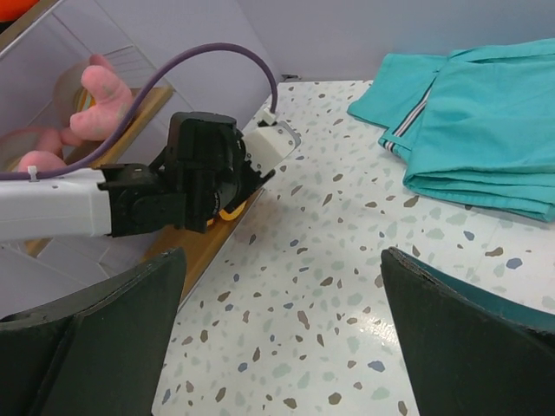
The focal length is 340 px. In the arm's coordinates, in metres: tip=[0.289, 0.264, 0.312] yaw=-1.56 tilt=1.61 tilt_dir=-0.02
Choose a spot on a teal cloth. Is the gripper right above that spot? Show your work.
Teal cloth: at (479, 146)
Going straight down, the gripper lands at: (431, 404)
Gap right in the picture ≈ 0.146 m
Gap up in the picture ≈ 0.259 m
Picture right, in the arm's axes = (cos(yaw), sin(yaw)) = (cos(-1.56), sin(-1.56)) = (0.011, -1.000)
Picture up, in the arm's axes = (-sin(yaw), cos(yaw)) = (1.000, 0.011)
Move = gap right × picture right + gap up × picture up = 0.146 × (0.011, -1.000) + 0.259 × (1.000, 0.011) = (0.261, -0.143) m
Target = tip + move = (0.289, 0.264) + (0.261, -0.143) = (0.550, 0.121) m
Distance to move = √(0.261² + (-0.143)²) = 0.298 m
Lined up (within 0.02 m)? 0.298 ≥ 0.02, so no
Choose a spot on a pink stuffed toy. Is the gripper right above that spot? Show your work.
Pink stuffed toy: at (93, 100)
Going straight down, the gripper lands at: (431, 404)
Gap right in the picture ≈ -0.270 m
Gap up in the picture ≈ 0.326 m
Picture right, in the arm's axes = (cos(yaw), sin(yaw)) = (cos(-1.56), sin(-1.56)) = (0.011, -1.000)
Picture up, in the arm's axes = (-sin(yaw), cos(yaw)) = (1.000, 0.011)
Move = gap right × picture right + gap up × picture up = -0.270 × (0.011, -1.000) + 0.326 × (1.000, 0.011) = (0.323, 0.274) m
Target = tip + move = (0.289, 0.264) + (0.323, 0.274) = (0.612, 0.538) m
Distance to move = √(0.323² + 0.274²) = 0.424 m
Lined up (within 0.02 m)? 0.424 ≥ 0.02, so no
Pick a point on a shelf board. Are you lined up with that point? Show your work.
Shelf board: at (160, 94)
Going straight down, the gripper lands at: (431, 404)
Gap right in the picture ≈ -0.212 m
Gap up in the picture ≈ 0.367 m
Picture right, in the arm's axes = (cos(yaw), sin(yaw)) = (cos(-1.56), sin(-1.56)) = (0.011, -1.000)
Picture up, in the arm's axes = (-sin(yaw), cos(yaw)) = (1.000, 0.011)
Move = gap right × picture right + gap up × picture up = -0.212 × (0.011, -1.000) + 0.367 × (1.000, 0.011) = (0.365, 0.216) m
Target = tip + move = (0.289, 0.264) + (0.365, 0.216) = (0.654, 0.480) m
Distance to move = √(0.365² + 0.216²) = 0.424 m
Lined up (within 0.02 m)? 0.424 ≥ 0.02, so no
